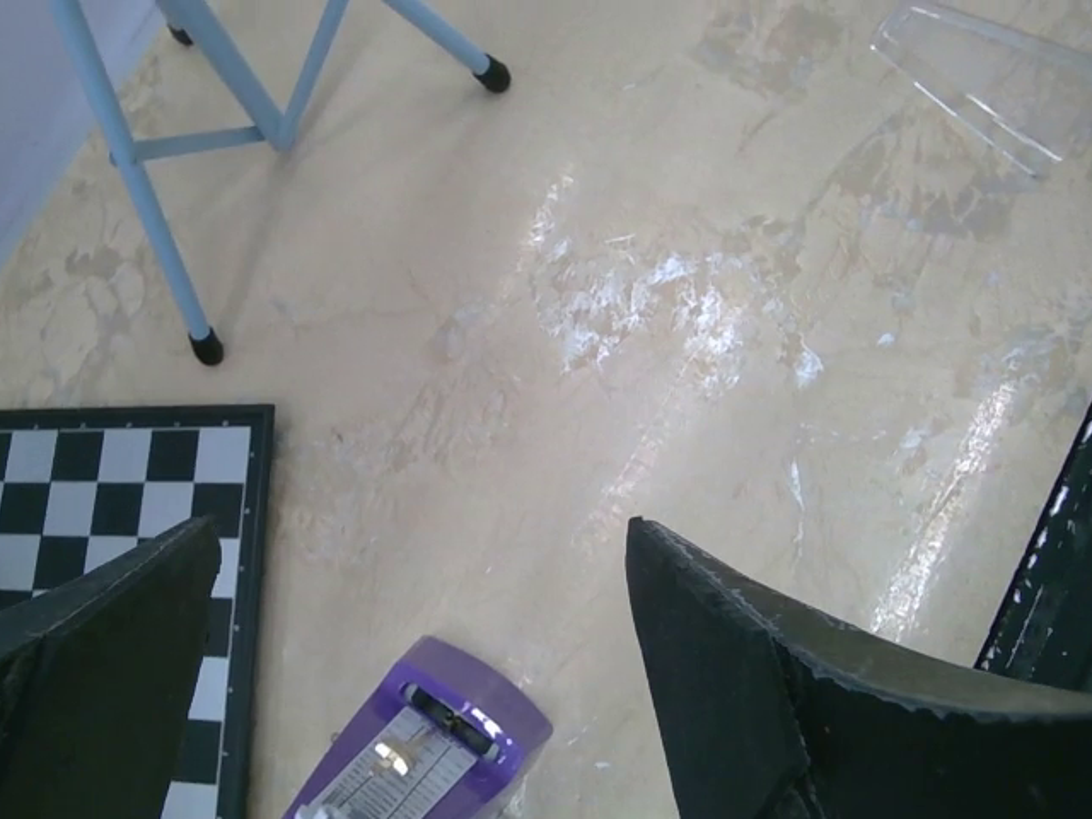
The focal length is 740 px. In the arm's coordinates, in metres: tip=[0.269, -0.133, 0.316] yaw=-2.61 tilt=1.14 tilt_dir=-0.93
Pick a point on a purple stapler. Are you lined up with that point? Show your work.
Purple stapler: pixel (441, 772)
Spot straight below the gripper: (558, 599)
Error right in the image ≈ -0.044 m
Error up in the image ≈ -0.079 m
Image right, in the arm's axes = (cos(yaw), sin(yaw)) = (cos(-2.61), sin(-2.61)) = (-0.862, -0.507)
Image up, in the arm's axes = (-sin(yaw), cos(yaw)) = (0.507, -0.862)
Move = error right · image right + error up · image up = -0.044 · (-0.862, -0.507) + (-0.079) · (0.507, -0.862) = (-0.002, 0.090) m
Goal = tip + move = (0.269, -0.133) + (-0.002, 0.090) = (0.267, -0.043) m
Distance to move = √((-0.002)² + 0.090²) = 0.090 m
Lined up (within 0.02 m)? 0.090 ≥ 0.02, so no
